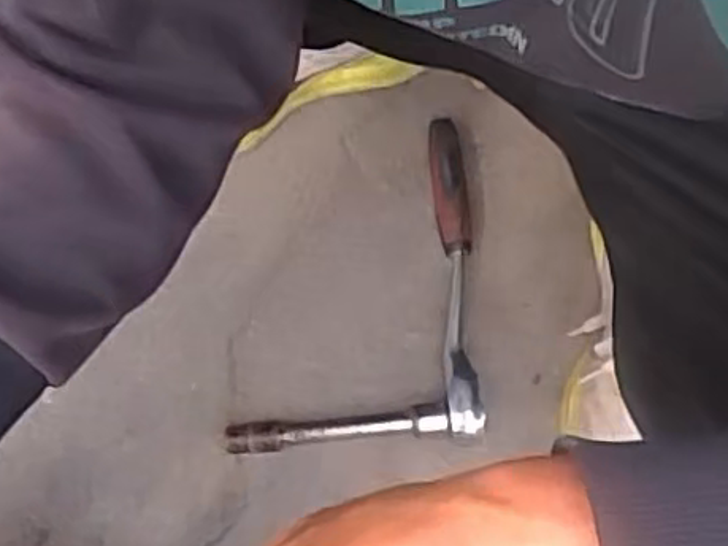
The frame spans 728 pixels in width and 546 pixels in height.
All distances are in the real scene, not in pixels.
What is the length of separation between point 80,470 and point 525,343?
328 mm

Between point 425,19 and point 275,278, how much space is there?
0.36m

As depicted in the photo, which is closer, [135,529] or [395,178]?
[135,529]

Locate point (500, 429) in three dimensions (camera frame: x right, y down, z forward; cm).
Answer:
(9.6, 11.0, 66.8)

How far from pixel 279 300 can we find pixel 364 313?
2.47 inches

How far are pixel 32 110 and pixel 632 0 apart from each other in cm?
21.1

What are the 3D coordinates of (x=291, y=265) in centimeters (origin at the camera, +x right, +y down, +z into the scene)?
(-5.4, -0.5, 70.8)

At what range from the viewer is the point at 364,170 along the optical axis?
72.4 centimetres

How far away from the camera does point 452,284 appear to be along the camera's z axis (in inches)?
27.22

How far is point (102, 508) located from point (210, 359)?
12.6cm

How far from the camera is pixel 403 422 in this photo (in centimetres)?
65.1

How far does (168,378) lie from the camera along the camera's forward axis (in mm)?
668

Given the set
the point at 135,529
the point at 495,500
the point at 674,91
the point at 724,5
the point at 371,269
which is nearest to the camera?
the point at 495,500

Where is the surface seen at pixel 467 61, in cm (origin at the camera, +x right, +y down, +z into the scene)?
(6.1, -12.6, 56.8)

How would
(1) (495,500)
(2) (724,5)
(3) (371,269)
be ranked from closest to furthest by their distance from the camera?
(1) (495,500) < (2) (724,5) < (3) (371,269)

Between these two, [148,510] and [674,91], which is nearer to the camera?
[674,91]

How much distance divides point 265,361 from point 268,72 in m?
0.34

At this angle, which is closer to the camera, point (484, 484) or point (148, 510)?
point (484, 484)

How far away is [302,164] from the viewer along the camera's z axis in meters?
0.72

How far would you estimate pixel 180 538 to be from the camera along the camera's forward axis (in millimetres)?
641

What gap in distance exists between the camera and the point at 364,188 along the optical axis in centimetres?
72.2

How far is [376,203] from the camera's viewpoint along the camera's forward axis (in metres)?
0.72

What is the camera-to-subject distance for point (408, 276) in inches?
27.84
